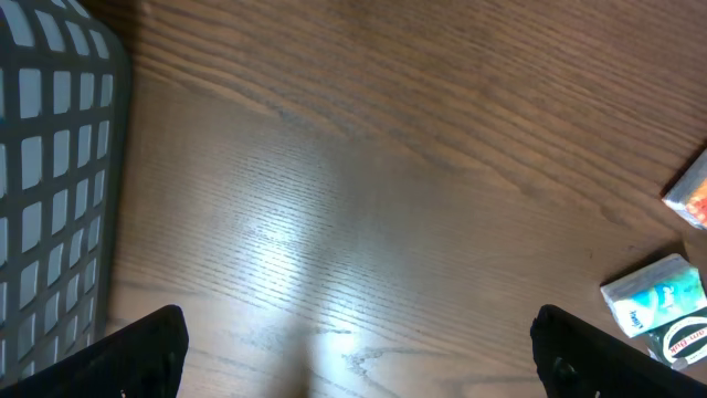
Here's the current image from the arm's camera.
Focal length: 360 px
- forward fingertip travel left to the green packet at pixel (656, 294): 18.4 cm.
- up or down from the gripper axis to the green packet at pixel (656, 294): Down.
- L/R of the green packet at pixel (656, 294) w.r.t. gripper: Right.
